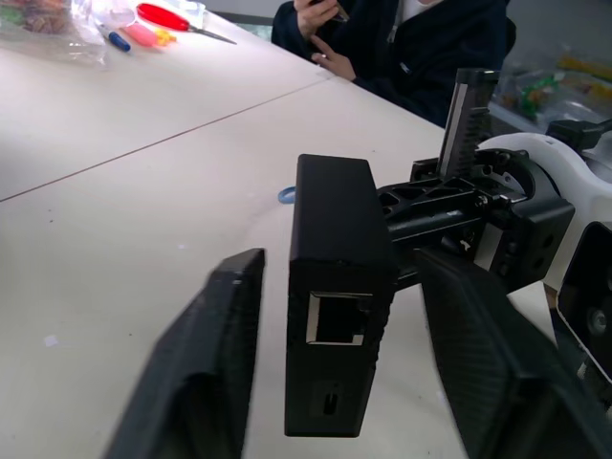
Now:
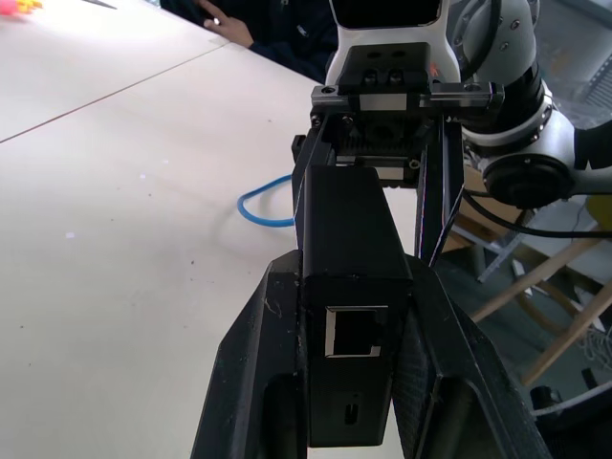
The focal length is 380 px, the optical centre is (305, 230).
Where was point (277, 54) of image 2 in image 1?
[378, 90]
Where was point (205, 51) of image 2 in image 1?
[312, 82]
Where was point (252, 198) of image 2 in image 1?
hidden
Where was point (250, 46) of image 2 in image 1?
[353, 80]
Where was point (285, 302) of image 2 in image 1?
on the gripper
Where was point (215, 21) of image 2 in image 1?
[323, 55]
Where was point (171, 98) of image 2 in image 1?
[280, 123]
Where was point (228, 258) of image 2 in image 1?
hidden
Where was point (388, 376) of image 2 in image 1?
on the gripper
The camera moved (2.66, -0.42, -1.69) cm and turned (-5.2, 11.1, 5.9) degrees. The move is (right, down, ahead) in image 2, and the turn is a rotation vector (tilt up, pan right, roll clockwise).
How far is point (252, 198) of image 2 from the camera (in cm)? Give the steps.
Match in image 1: hidden, so can't triangulate
Depth ≈ 35.9 cm
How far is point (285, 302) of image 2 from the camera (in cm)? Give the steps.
Match in image 1: it moves with the camera, so can't triangulate
Depth ≈ 7.0 cm
